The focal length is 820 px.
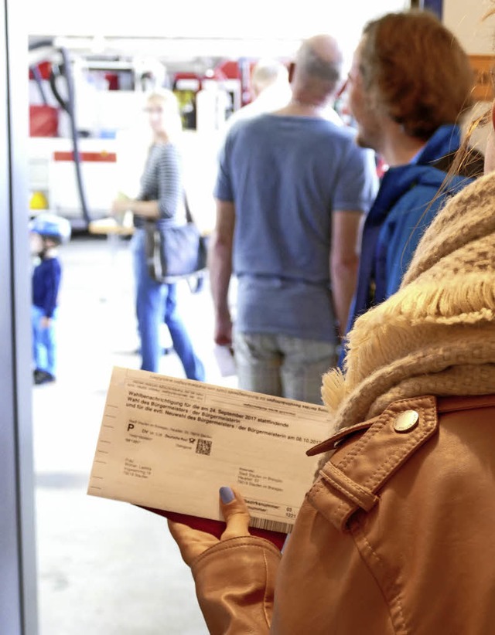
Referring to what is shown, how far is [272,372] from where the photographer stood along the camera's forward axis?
8.35ft

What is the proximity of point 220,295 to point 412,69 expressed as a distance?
1.19 meters

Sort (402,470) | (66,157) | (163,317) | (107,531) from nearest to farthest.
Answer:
(402,470)
(107,531)
(163,317)
(66,157)

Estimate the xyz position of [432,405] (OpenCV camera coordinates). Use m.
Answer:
(0.13, 0.06, 0.57)

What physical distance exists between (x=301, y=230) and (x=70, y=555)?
153 cm

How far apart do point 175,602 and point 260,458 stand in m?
1.88

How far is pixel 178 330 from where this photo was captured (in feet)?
14.7

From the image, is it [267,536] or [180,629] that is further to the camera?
[180,629]

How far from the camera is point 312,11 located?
7.33m

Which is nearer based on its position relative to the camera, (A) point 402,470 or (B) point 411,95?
(A) point 402,470

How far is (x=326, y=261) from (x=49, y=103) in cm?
1146

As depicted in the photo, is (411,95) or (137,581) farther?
(137,581)

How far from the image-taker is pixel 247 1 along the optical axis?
7535 millimetres

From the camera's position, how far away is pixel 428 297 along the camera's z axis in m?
0.58

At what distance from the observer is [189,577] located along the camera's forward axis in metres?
2.92

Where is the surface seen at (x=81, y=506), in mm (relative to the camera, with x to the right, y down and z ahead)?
(-706, 805, 3482)

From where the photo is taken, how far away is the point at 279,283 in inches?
96.4

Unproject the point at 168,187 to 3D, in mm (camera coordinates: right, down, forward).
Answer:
(-384, -631, 3963)

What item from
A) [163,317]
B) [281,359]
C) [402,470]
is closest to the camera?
[402,470]

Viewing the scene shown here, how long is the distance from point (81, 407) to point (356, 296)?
3.39m

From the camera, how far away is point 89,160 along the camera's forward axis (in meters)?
12.0

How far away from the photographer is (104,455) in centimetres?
104

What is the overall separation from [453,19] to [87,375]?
12.7 feet
